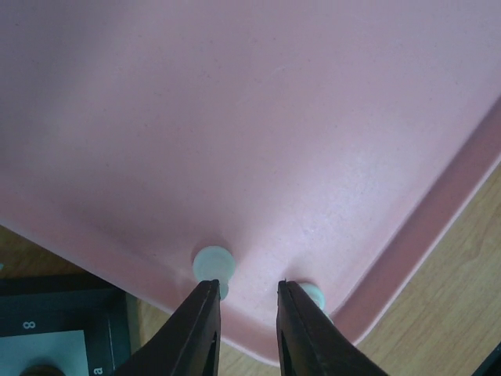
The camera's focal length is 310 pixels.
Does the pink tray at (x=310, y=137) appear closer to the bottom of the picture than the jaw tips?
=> No.
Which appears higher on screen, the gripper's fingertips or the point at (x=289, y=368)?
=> The gripper's fingertips.
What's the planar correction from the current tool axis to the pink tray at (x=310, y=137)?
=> 2.3 cm right; 4.0 cm up.
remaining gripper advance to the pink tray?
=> ~4.2 cm.
